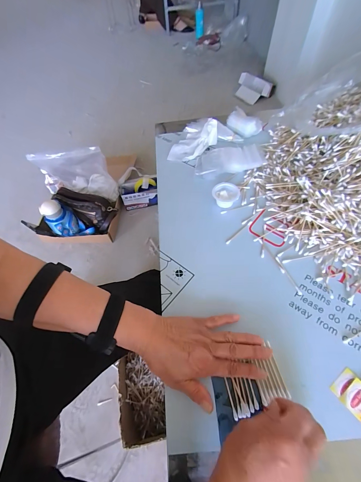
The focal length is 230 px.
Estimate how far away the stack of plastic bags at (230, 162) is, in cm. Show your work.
Edge pixels: (195, 165), (264, 157)
True size ≈ 16.6 cm
Apparent size = √((264 − 195)² + (165 − 157)²) = 69 px
Depth = focal length × true size / apparent size = 230 × 16.6 / 69 = 55.3 cm
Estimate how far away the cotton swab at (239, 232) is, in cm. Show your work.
Edge pixels: (225, 243), (249, 222)
True size ≈ 6.1 cm
Apparent size = √((249 − 225)² + (243 − 222)²) = 32 px
Depth = focal length × true size / apparent size = 230 × 6.1 / 32 = 43.8 cm
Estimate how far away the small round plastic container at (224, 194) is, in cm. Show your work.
Edge pixels: (212, 195), (240, 195)
True size ≈ 5.9 cm
Apparent size = 240 − 212 = 28 px
Depth = focal length × true size / apparent size = 230 × 5.9 / 28 = 48.5 cm
